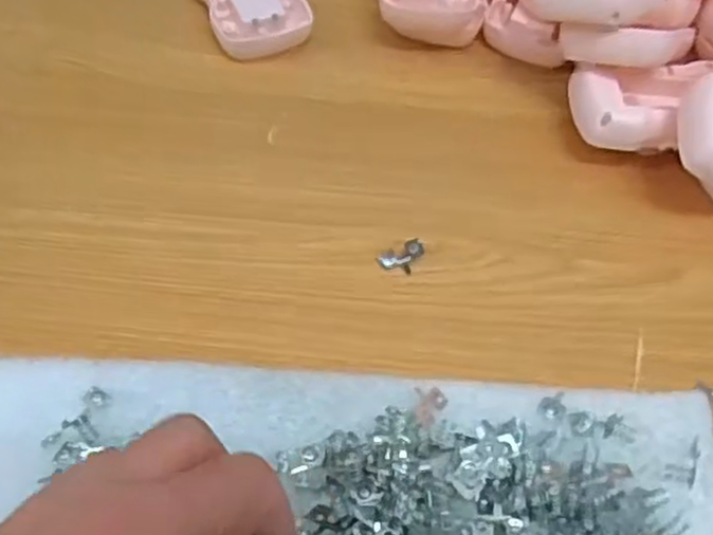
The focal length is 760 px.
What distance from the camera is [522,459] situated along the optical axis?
0.29 meters

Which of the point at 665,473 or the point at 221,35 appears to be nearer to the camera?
the point at 665,473

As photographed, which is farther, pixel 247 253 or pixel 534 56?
pixel 534 56

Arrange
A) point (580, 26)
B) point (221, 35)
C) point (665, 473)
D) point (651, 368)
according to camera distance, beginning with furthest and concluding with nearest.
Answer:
point (221, 35), point (580, 26), point (651, 368), point (665, 473)

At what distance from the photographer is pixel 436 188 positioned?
38.8 centimetres

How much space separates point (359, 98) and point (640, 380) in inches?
8.04

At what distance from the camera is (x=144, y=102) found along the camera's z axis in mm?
405

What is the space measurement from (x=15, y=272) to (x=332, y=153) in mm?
165

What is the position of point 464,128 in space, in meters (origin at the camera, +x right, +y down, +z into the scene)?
(0.057, -0.073, 0.413)

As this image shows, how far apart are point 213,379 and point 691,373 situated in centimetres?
20.6

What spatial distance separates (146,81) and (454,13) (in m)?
0.17

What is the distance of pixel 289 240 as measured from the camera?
1.197 feet

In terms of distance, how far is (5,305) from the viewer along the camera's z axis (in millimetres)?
326

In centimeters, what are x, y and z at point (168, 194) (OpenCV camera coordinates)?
(-9.2, -3.6, 37.1)

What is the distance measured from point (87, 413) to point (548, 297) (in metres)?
0.21

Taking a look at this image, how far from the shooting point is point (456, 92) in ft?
1.41

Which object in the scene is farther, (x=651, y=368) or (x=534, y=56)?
(x=534, y=56)

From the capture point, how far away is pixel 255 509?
8.42 inches

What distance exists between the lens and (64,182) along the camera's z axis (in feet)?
1.20

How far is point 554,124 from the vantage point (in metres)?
0.41

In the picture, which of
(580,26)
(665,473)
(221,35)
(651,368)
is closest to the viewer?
(665,473)

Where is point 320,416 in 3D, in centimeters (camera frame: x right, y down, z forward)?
(-1.5, 5.9, 30.0)

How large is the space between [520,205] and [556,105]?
7.3 centimetres
